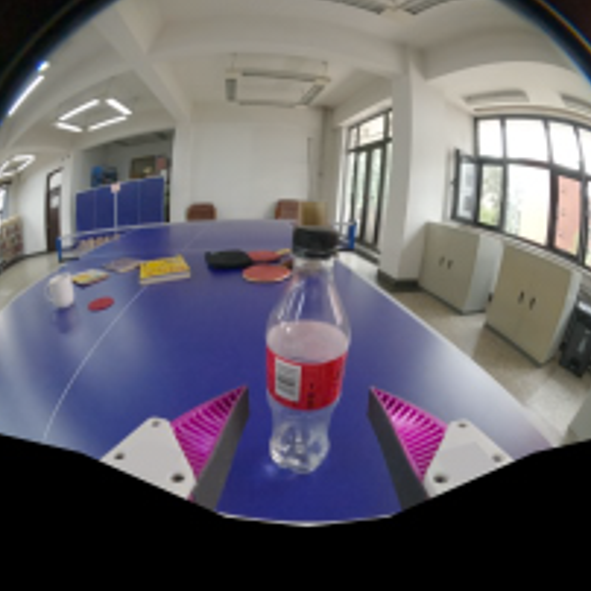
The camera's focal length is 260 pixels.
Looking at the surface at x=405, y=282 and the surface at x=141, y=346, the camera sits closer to the surface at x=141, y=346.
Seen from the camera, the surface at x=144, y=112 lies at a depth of 14.4 feet.
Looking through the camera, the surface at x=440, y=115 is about 7.7 feet away.
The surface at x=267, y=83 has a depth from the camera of 12.8 feet.
